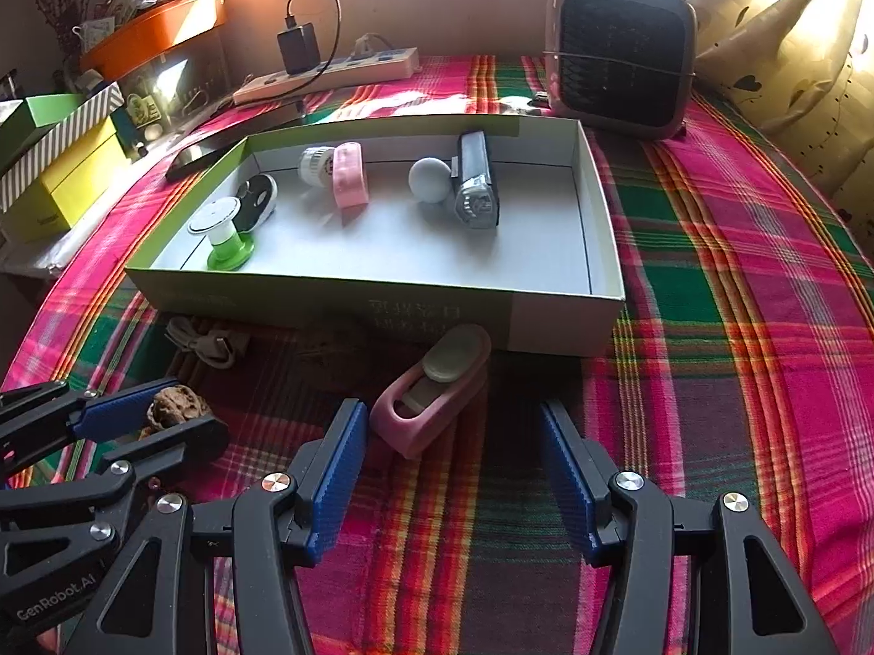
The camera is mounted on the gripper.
Operator: Give me the longest visible dimension of the pink clip-like gadget at pixel (436, 389). Measure in millimeters. Just the number.
Robot: 50
Operator: What's the depth to the white ball at pixel (428, 181)? Measure in millimeters. Just the number.
Robot: 200
Operator: How far away from the viewer does the small heater at pixel (621, 36) sit? Measure in millimeters. Just the number.
Robot: 200
Operator: Not the pixel distance, the real one: how far is the small heater at pixel (621, 36) from the white ball at pixel (428, 181)? Measure in millimeters. Just the number.
Robot: 186
Operator: Tell me the width of the pink clip-like gadget at pixel (436, 389) in the real world. Measure in millimeters. Just the number.
Robot: 22
